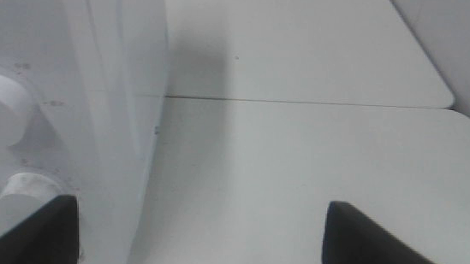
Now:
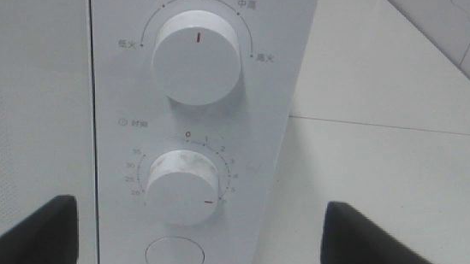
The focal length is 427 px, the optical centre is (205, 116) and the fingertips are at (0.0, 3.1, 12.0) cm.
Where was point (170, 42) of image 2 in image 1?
out of view
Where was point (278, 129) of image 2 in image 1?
[93, 154]
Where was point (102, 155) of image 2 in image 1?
out of view
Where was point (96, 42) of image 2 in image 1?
out of view
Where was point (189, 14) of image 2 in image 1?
out of view
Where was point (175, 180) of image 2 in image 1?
[14, 199]
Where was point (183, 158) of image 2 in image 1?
[22, 180]
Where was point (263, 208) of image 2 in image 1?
[111, 211]
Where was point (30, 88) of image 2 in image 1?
out of view
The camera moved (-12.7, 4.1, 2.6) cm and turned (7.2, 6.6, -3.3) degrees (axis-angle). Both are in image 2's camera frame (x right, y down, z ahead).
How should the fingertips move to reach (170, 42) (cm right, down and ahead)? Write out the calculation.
Match in image 1: out of view, so can't triangulate
Estimated depth ≈ 16.5 cm
Right of the camera = (x - centre x) * depth / focal length = (170 - 205) * 16.5 / 427 = -1.4 cm
Down from the camera = (y - centre y) * depth / focal length = (42 - 116) * 16.5 / 427 = -2.9 cm
Offset = (right, down, depth) - fingertips = (-1.4, -2.9, 16.5) - (0.0, 3.1, 12.0) = (-1.4, -6.0, 4.5) cm
Would the fingertips close on that exact spot? no
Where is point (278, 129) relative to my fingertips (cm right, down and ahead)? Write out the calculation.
Match in image 1: (93, 154)
Lens distortion: small
With the camera's turn undone = (93, 154) rotated by (-7.2, -6.6, 3.3) degrees = (32, 203)
Shift in x = 32 - 278 = -246 px
Pixels from centre = 32 - 205 = -173 px
Depth = (focal length * move right - pixels from centre * move ahead) / shift = (427 * (-12.7) - (-173) * 2.6) / (-246) = (-5422.9 - (-449.8)) / (-246) = -4973.1 / (-246) = 20.2 cm
Right of the camera = (x - centre x) * depth / focal length = (278 - 205) * 20.2 / 427 = 3.5 cm
Down from the camera = (y - centre y) * depth / focal length = (129 - 116) * 20.2 / 427 = 0.6 cm
Offset = (right, down, depth) - fingertips = (3.5, 0.6, 20.2) - (0.0, 3.1, 12.0) = (3.5, -2.5, 8.2) cm
Would the fingertips close on that exact spot? no
